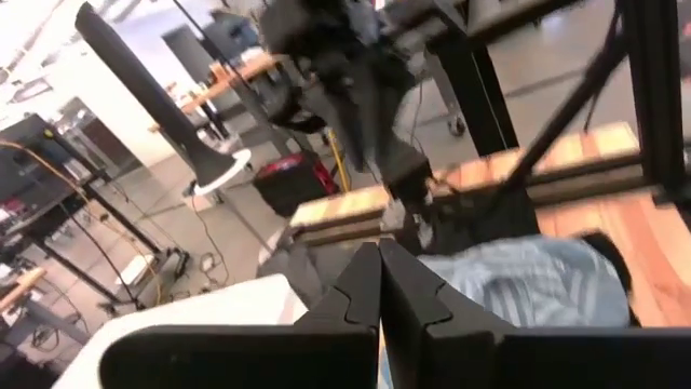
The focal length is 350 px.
farther item, the point at (295, 43) vs the point at (646, 143) = point at (646, 143)
direct distance the point at (238, 289)–the point at (523, 283) (centimetres) = 33.4
sensor-to-point at (525, 246) distance (centimetres) = 41.7
3D dist the point at (347, 69) to the point at (646, 143) (centimetres) = 42.9
lens-to-point at (238, 289) distance (centimetres) = 42.6
the point at (523, 283) camera depth (centimetres) = 39.2
the point at (636, 53) camera range (centimetres) = 38.8
